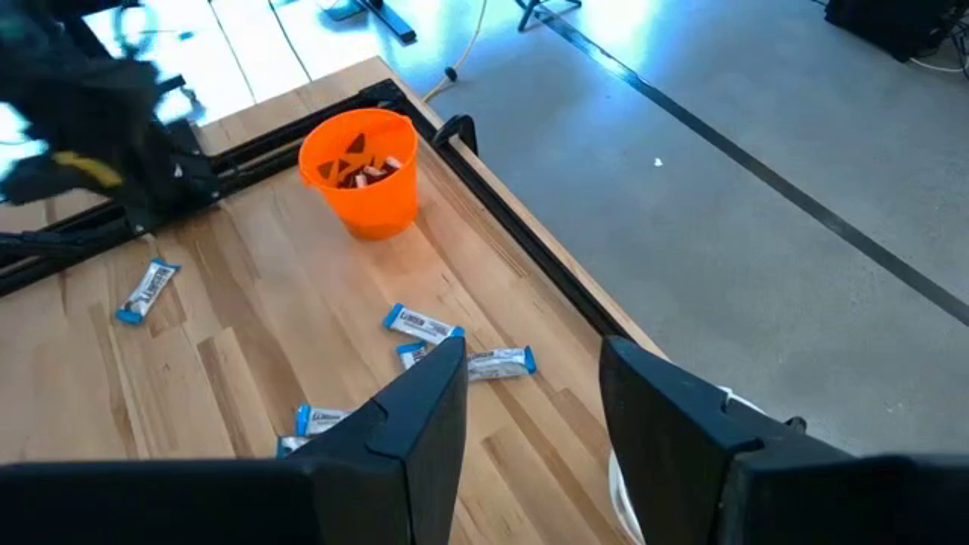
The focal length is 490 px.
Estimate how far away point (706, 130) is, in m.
2.022
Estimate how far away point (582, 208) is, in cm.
181.9
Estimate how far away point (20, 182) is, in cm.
37.5
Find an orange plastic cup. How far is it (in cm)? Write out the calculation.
Position in the image: (374, 209)
Edges: (358, 109), (358, 235)
Span in pixels = 235 - 109 = 126 px
Actual span: about 16.8 cm
Depth = focal length * actual span / span in pixels = 490 * 16.8 / 126 = 65.3 cm
